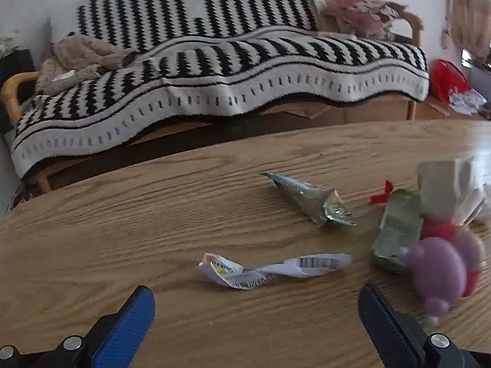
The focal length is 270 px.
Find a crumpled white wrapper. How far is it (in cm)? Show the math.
Position in the image: (274, 270)
Endpoints: (199, 271), (333, 271)
Size in pixels = 333 - 199 = 134 px
True size ~ 9.9 cm
Depth = focal length * true size / size in pixels = 270 * 9.9 / 134 = 19.9 cm
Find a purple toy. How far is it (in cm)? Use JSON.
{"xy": [442, 271], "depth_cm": 14.2}
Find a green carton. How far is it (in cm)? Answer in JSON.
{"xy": [397, 232], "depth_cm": 18.9}
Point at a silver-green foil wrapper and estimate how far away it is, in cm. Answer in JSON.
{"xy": [314, 203], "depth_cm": 23.4}
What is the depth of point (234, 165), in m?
0.311
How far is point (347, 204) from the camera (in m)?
0.249
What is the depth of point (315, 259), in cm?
19.0
